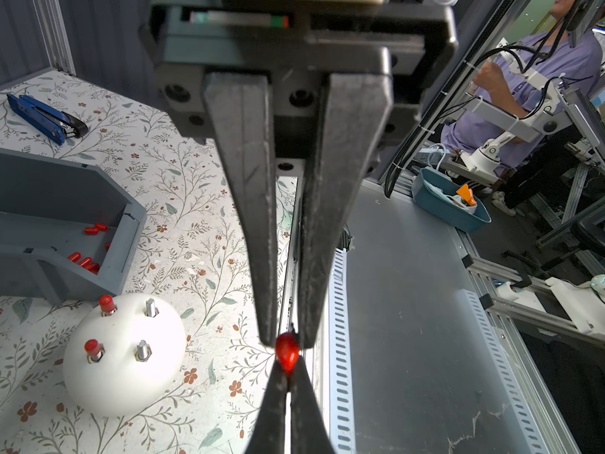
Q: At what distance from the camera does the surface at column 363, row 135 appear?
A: 7.5 cm
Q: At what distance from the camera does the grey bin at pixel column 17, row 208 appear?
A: 36.4 cm
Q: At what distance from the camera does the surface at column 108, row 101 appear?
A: 63.1 cm
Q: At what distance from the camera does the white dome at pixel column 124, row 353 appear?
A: 23.1 cm
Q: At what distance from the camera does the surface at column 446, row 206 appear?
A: 83.1 cm
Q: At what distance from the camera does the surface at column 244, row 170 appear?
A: 7.0 cm
